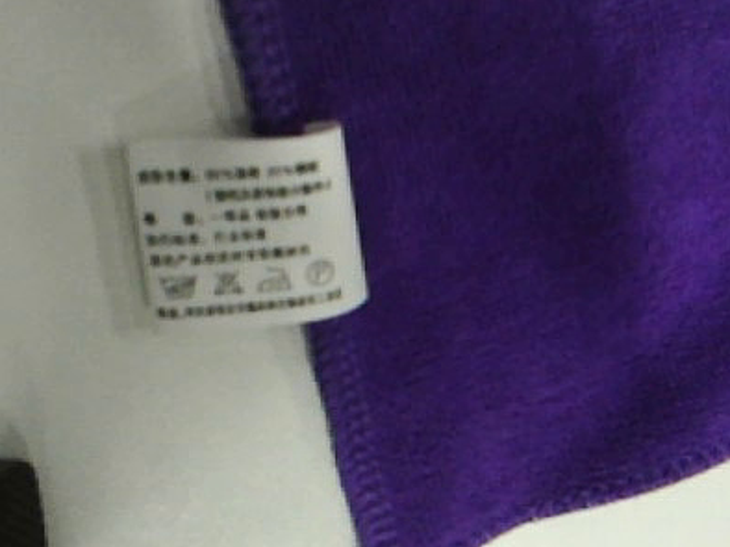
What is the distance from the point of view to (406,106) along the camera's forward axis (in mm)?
122

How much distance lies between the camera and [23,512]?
116 millimetres

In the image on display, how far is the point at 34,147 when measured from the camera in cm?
10.9

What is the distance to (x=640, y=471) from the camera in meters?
0.155

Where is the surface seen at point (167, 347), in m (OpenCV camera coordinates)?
(-0.026, 0.010, 0.123)

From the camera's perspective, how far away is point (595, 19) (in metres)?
0.128

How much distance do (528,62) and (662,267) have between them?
0.044 meters

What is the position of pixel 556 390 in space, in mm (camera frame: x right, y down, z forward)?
(32, 19, 149)

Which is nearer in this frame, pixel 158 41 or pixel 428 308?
pixel 158 41

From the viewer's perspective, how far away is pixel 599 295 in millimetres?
145

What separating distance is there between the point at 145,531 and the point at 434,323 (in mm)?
51

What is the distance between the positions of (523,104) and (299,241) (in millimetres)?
39

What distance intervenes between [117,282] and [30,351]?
13 mm

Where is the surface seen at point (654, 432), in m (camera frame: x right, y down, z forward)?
(0.050, 0.027, 0.155)

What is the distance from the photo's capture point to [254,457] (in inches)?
5.27

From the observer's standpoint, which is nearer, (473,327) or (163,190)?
(163,190)

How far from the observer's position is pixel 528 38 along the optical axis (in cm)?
12.6

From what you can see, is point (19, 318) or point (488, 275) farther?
point (488, 275)

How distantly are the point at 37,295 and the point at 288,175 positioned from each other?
3.4 cm

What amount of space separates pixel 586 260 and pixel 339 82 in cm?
5.0

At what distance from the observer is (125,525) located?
13.0 centimetres
